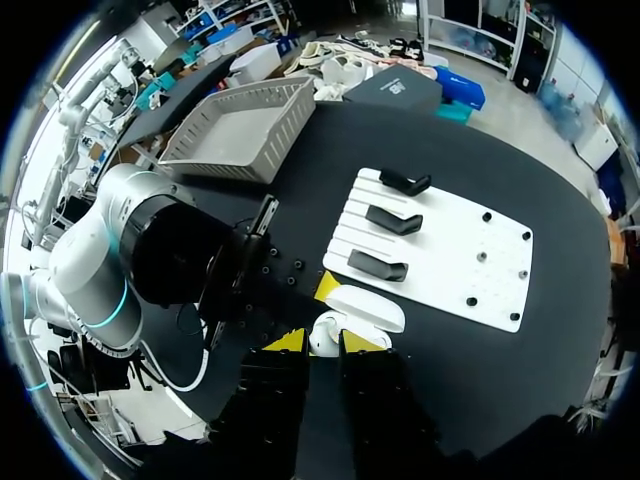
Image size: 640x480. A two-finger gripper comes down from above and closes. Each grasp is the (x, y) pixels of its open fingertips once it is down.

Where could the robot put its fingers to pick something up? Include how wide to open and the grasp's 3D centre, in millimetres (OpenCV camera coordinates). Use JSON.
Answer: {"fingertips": [[387, 240], [396, 210]], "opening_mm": 43, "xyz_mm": [86, -33, 256]}

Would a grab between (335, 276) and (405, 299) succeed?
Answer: No

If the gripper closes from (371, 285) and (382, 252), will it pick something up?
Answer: Yes

